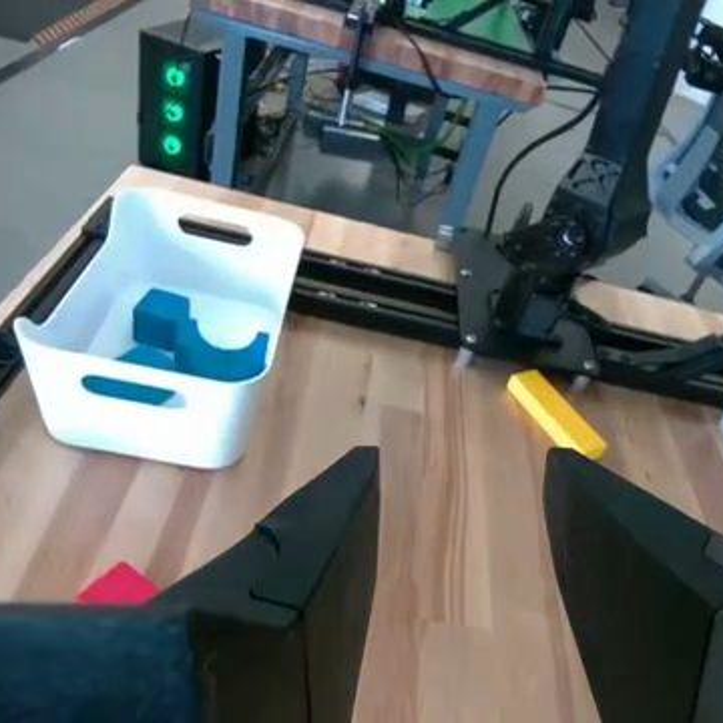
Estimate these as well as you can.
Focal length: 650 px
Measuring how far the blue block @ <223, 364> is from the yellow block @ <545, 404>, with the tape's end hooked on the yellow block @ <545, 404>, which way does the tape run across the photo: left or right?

left

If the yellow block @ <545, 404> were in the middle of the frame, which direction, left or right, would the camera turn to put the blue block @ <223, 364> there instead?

left

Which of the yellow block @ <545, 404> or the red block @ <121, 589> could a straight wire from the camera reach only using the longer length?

the yellow block

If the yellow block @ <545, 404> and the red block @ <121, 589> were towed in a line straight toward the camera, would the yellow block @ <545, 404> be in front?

no

